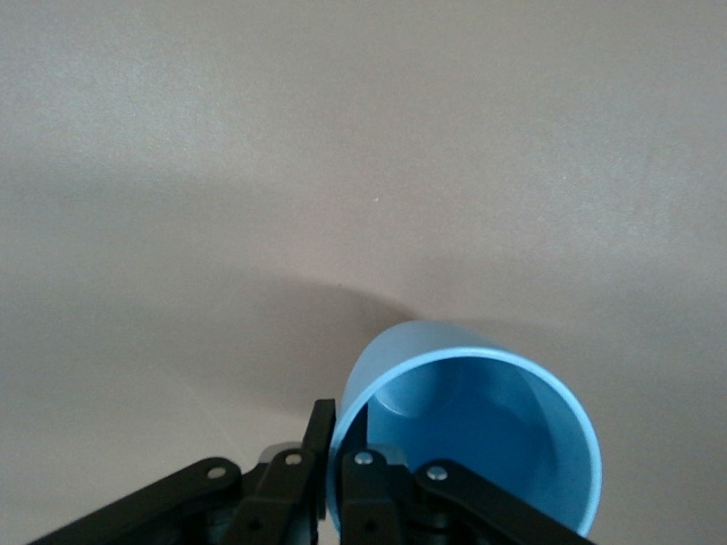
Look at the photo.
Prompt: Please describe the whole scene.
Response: A black gripper at the bottom of the view has a light blue cup between its fingers, with one finger inside the cup and the other outside. Behind it is a plain greyish-beige surface with soft shadows. Nothing else is in view.

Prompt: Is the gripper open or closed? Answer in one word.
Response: Closed

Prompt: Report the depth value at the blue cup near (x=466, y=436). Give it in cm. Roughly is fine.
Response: 21 cm

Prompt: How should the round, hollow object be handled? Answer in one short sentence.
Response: Grip it gently by its wall so it doesn't bend or slip.

